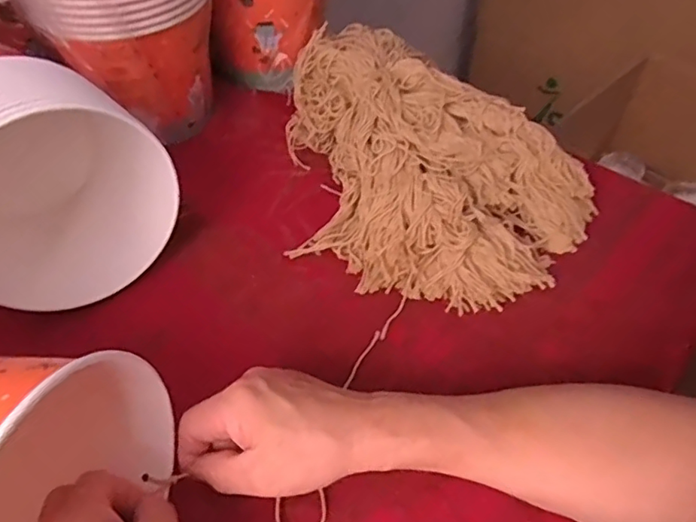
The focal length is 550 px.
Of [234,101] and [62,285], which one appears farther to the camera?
[234,101]

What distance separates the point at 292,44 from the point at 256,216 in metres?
0.240

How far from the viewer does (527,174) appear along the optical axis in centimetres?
51.0

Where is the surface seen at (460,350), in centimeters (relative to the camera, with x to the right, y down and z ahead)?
(8.7, 6.9, 42.6)

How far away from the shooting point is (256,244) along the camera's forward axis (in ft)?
1.619

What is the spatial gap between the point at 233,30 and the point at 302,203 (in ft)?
0.769

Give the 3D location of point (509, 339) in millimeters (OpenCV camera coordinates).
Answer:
(127, 62, 435)

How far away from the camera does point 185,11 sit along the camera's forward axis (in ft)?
1.683

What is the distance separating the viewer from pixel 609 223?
0.517 meters

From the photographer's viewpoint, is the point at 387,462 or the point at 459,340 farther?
the point at 459,340

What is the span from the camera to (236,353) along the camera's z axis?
16.94 inches

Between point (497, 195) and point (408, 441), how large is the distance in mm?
272

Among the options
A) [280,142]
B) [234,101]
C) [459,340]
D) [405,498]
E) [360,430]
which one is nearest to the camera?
[360,430]

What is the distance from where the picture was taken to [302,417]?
1.007ft

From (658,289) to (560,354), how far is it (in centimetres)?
13.8

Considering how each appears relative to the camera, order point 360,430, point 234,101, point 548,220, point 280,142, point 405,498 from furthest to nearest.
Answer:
point 234,101
point 280,142
point 548,220
point 405,498
point 360,430

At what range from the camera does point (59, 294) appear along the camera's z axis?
0.431 meters

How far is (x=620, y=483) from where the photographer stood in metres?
0.311

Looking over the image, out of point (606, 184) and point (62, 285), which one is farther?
point (606, 184)

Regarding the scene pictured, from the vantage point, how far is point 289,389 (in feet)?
1.055

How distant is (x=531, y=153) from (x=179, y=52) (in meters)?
0.352

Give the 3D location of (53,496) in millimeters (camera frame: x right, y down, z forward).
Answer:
(-167, 133, 306)

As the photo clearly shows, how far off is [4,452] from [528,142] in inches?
18.59
